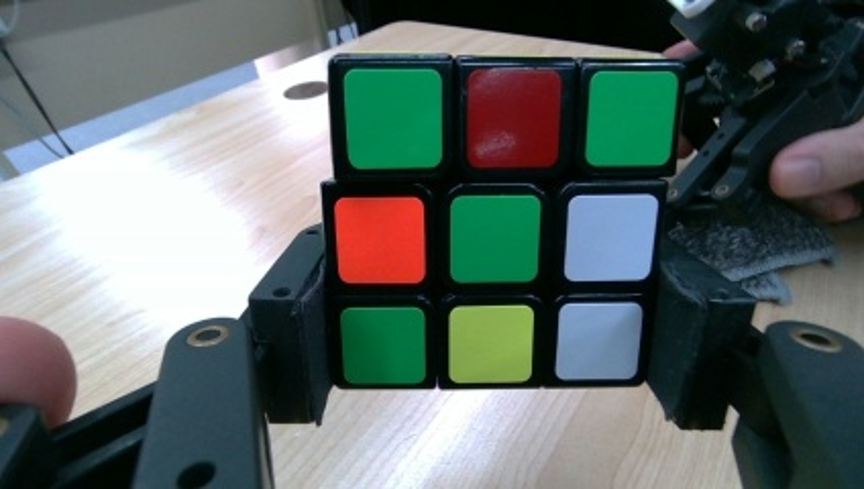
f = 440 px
- narrower than 100 mm, the puzzle cube? (Y/N)
- Y
- How far back from the lens is the puzzle cube?
- Approx. 80 mm
